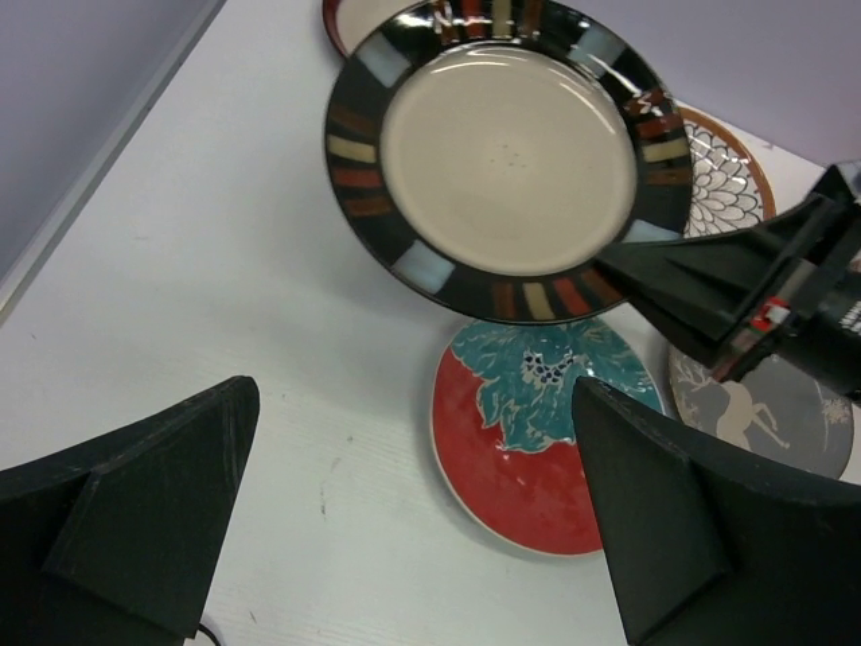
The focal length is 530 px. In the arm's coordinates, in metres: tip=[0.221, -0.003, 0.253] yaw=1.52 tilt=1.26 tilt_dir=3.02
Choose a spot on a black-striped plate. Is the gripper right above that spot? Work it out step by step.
Black-striped plate: pixel (428, 30)
Where the gripper would land: (343, 478)
Offset right in the image ≈ 0.021 m
Offset up in the image ≈ 0.241 m
Image right, in the arm's axes = (cos(yaw), sin(yaw)) = (cos(1.52), sin(1.52)) = (0.051, 0.999)
Image up, in the arm's axes = (-sin(yaw), cos(yaw)) = (-0.999, 0.051)
Move = offset right · image right + offset up · image up = 0.021 · (0.051, 0.999) + 0.241 · (-0.999, 0.051) = (-0.240, 0.033) m
Goal = tip + move = (0.221, -0.003) + (-0.240, 0.033) = (-0.019, 0.030) m
Length of the move = √((-0.240)² + 0.033²) = 0.242 m
Lined up (within 0.02 m)? 0.242 ≥ 0.02, so no
